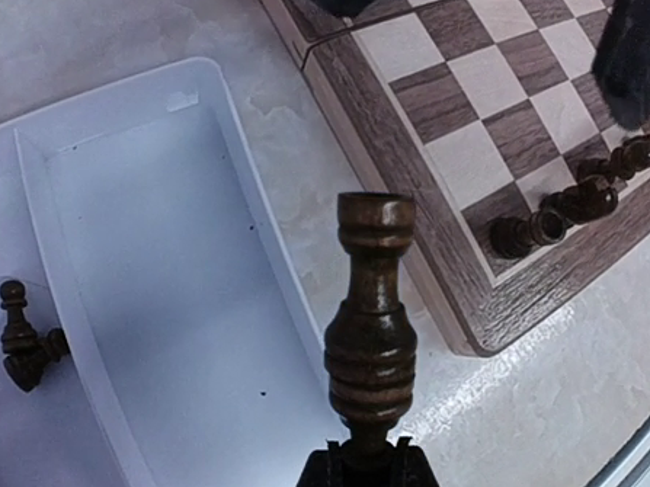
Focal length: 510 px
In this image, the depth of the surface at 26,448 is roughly 7 inches.
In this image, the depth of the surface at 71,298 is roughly 7 inches.
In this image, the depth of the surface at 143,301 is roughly 8 inches.
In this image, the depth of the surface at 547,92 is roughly 9 inches.
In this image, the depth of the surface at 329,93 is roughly 8 inches.
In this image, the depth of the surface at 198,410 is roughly 7 inches.
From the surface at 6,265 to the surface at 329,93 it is 6 inches.
